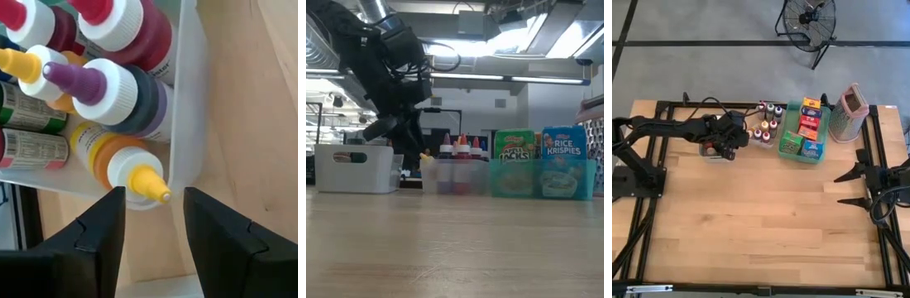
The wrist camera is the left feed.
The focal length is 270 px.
Question: Ignoring left-right and up-down, how far ahead of the fingers along the gripper's pointing direction is the yellow-capped bottle at (126, 169)? Answer in centimeters.
Answer: 2.8 centimeters

Question: In the wrist view, how should the gripper be shifted to sit in line with the yellow-capped bottle at (126, 169)? Answer in centimeters.
Answer: left: 1.2 centimeters and up: 0.1 centimeters

